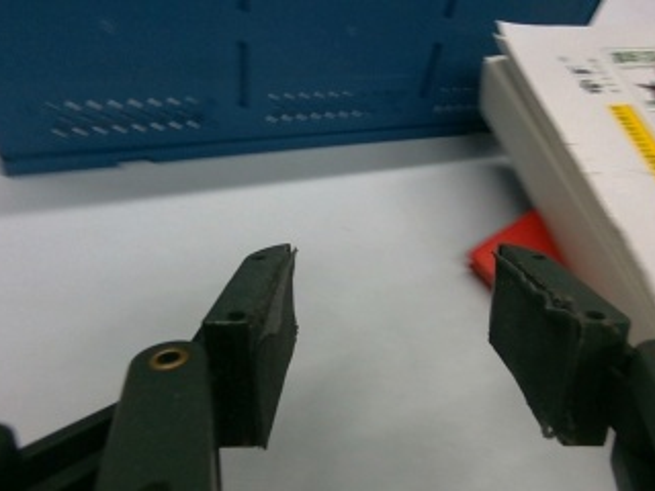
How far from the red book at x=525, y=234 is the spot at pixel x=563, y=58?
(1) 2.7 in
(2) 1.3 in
1
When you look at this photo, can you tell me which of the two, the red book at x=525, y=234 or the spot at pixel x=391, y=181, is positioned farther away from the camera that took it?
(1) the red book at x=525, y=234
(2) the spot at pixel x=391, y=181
2
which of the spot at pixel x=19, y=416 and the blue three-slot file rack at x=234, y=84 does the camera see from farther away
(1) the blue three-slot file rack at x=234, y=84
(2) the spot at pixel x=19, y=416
1
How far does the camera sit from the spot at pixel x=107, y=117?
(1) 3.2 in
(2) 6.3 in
2
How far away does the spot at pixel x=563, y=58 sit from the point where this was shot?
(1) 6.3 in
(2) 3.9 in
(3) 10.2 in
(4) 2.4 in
1
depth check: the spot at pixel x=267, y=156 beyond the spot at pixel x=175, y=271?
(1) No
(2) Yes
2
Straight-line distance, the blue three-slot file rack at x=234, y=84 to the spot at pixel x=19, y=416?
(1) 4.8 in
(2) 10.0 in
1
